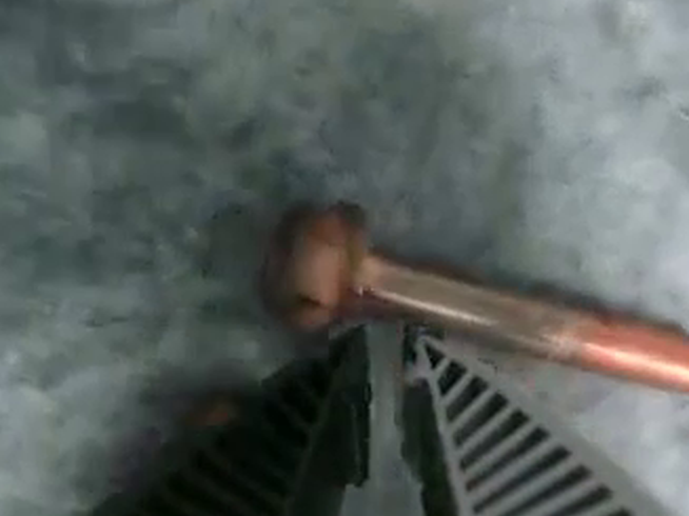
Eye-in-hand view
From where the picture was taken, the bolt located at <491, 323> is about 14.3 centimetres away.
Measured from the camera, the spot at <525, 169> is 15.0 centimetres away.
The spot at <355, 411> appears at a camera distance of 12.1 centimetres.
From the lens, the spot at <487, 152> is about 14.8 centimetres away.
